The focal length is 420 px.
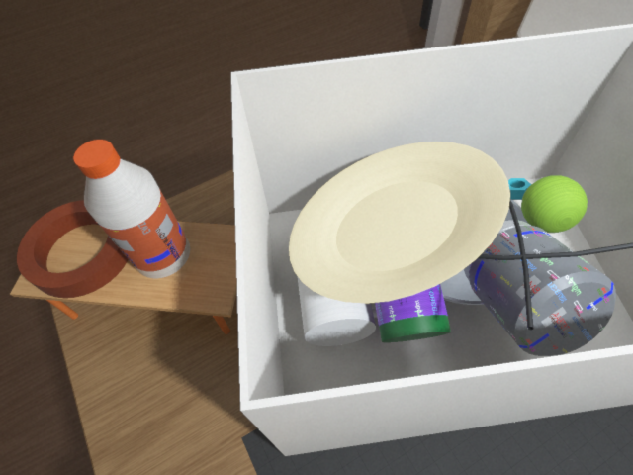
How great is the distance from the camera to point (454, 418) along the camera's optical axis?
13.76 inches

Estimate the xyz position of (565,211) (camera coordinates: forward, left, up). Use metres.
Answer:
(0.429, -0.253, 0.027)

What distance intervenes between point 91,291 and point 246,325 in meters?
0.254

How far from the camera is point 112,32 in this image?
216.3 centimetres

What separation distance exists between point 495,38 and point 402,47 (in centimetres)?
50.8

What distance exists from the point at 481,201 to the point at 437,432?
23.2 centimetres

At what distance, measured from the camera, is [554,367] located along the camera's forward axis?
241mm

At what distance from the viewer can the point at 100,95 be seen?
1885 millimetres

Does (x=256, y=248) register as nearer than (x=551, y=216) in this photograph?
Yes

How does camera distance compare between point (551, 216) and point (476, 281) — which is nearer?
point (476, 281)

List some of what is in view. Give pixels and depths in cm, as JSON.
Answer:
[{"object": "bottle", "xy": [132, 211], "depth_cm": 35.2}, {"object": "jar", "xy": [555, 290], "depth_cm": 32.0}, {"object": "plate", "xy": [399, 222], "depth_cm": 39.2}]

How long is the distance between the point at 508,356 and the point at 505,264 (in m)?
0.147

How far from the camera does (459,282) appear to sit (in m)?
0.499

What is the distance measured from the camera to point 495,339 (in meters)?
0.463

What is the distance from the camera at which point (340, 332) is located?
433 mm

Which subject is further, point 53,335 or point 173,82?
point 173,82

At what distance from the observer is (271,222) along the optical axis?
565 millimetres

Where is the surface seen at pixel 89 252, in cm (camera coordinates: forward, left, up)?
(46.0, 24.8, -1.7)
